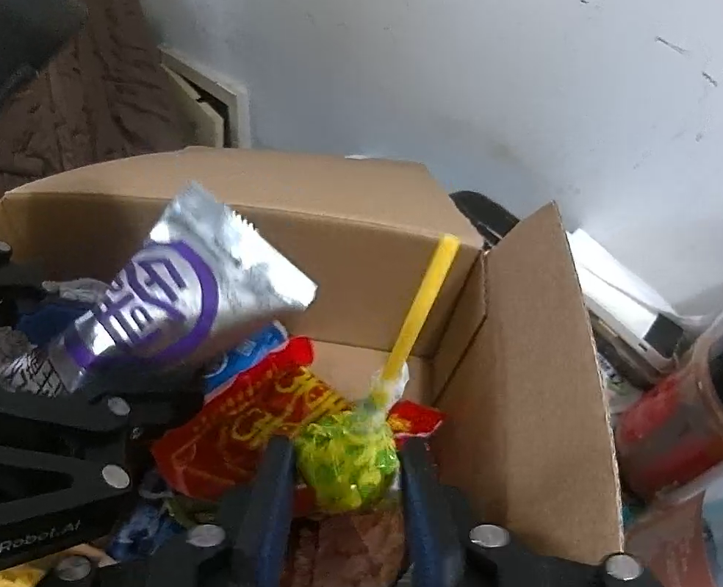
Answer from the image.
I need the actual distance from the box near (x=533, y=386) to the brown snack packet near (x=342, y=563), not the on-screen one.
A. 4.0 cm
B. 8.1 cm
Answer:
B.
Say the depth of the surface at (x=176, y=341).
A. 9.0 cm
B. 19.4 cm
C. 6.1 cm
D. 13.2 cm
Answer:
D.
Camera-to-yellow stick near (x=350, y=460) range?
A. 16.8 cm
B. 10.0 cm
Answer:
B.
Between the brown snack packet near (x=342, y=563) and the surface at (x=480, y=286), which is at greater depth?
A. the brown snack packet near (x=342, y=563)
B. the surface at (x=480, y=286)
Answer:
B.
